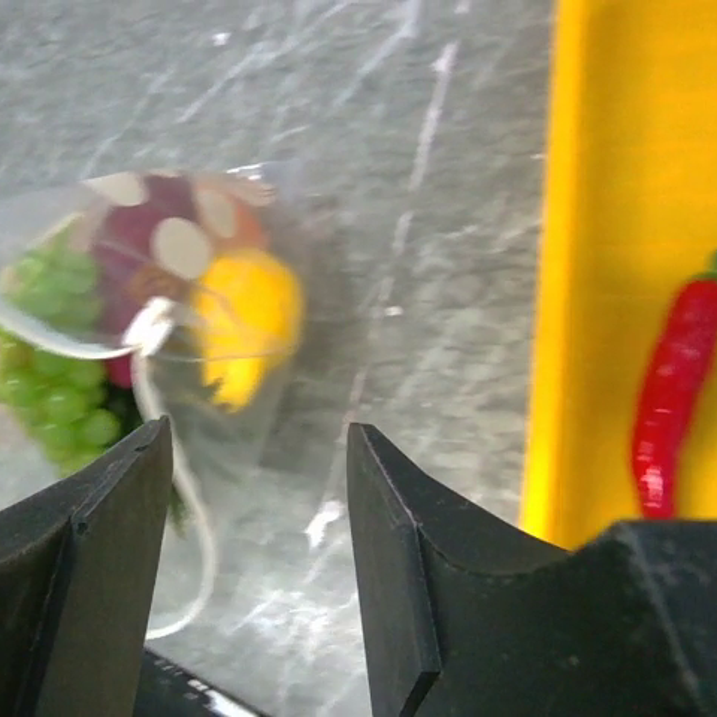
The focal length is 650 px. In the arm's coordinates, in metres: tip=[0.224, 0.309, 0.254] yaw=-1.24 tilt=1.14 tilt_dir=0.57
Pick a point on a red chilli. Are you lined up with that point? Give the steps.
Red chilli: at (684, 351)
Spot straight below the gripper: (473, 470)
Offset right in the image: about 0.106 m
Offset up in the image: about 0.051 m
Image right, in the arm's axes = (cos(yaw), sin(yaw)) = (cos(-1.24), sin(-1.24)) = (0.325, -0.946)
Image up, in the arm's axes = (-sin(yaw), cos(yaw)) = (0.946, 0.325)
Move = offset right * image right + offset up * image up = 0.106 * (0.325, -0.946) + 0.051 * (0.946, 0.325) = (0.083, -0.084) m
New position = tip + move = (0.224, 0.309) + (0.083, -0.084) = (0.307, 0.225) m
Distance to move = sqrt(0.083^2 + (-0.084)^2) = 0.118 m
Lined up (within 0.02 m)? 0.118 >= 0.02, so no
